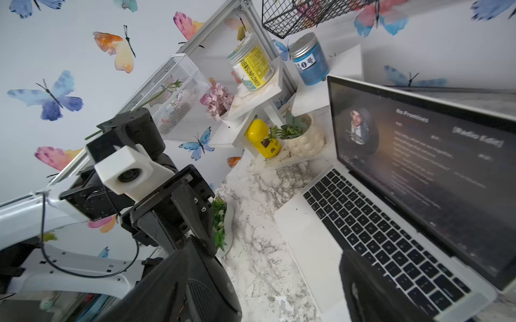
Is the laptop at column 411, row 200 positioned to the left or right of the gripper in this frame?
Right.
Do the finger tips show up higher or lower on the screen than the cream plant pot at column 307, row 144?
Lower.
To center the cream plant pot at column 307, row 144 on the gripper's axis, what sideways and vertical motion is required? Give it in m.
Right by 0.121 meters; down by 0.088 meters.
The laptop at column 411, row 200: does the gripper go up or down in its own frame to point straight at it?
Down.
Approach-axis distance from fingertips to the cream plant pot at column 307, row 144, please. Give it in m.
0.374 meters.
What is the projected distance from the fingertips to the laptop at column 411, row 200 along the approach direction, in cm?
16.5 centimeters.
